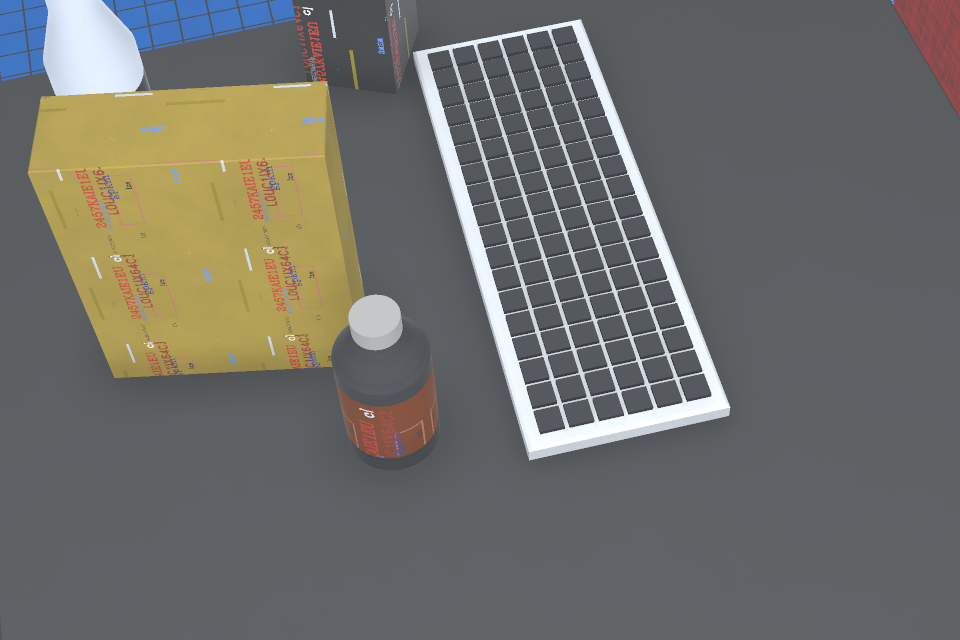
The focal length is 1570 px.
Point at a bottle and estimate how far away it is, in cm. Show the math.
Pixel: (386, 385)
Opposite edges: (338, 391), (433, 372)
Apparent span = √((433 - 338)² + (391 - 372)²) = 97 px
Physical span ≈ 5.7 cm
Distance = focal length · physical span / apparent span = 1570 · 5.7 / 97 = 92.3 cm
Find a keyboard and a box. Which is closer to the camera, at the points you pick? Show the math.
Keyboard: pixel (565, 243), depth ≈ 106.1 cm
Box: pixel (202, 224), depth ≈ 90.7 cm
Comparison: 90.7 < 106.1
Closer to the camera: box
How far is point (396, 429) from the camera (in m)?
0.95
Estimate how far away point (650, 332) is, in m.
1.02
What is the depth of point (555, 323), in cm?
102.3
